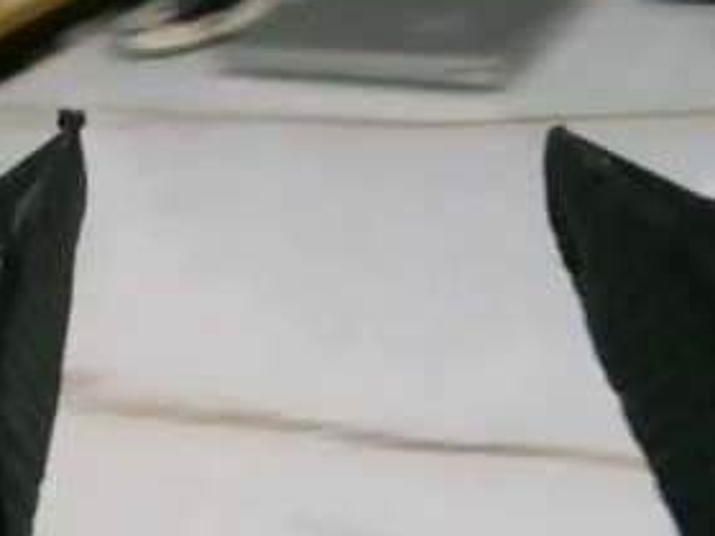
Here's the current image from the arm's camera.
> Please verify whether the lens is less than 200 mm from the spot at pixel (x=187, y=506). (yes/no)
no
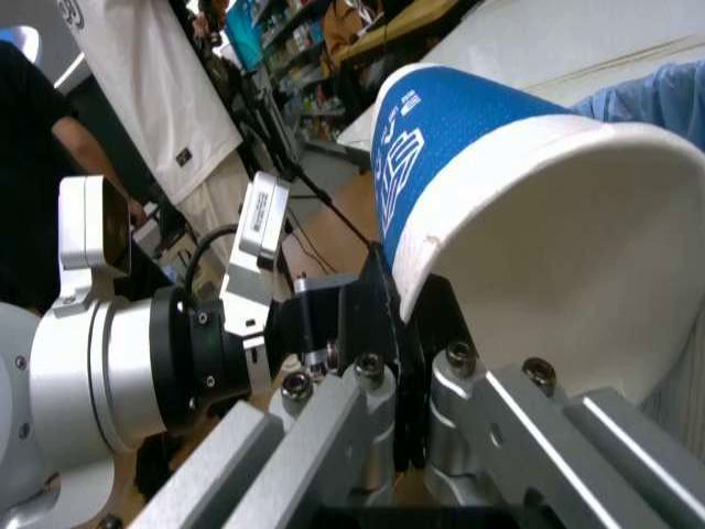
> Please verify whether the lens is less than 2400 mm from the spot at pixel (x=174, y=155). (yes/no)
yes
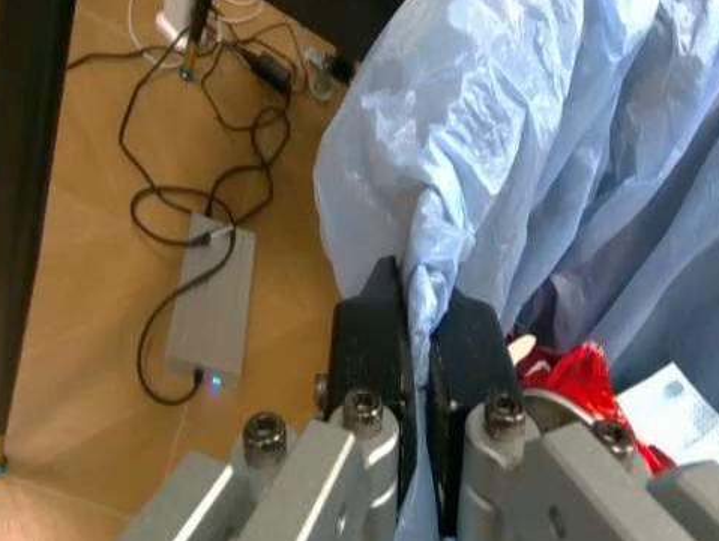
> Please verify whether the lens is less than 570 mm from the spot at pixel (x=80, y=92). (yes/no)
no
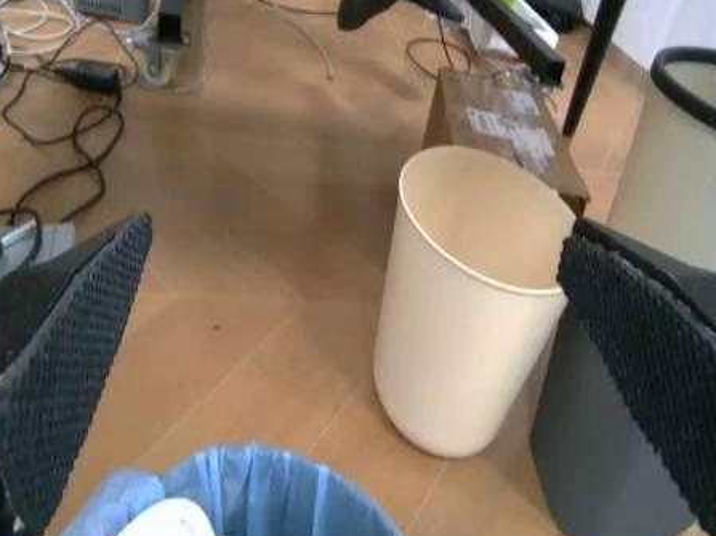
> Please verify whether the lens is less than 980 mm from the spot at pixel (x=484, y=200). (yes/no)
yes
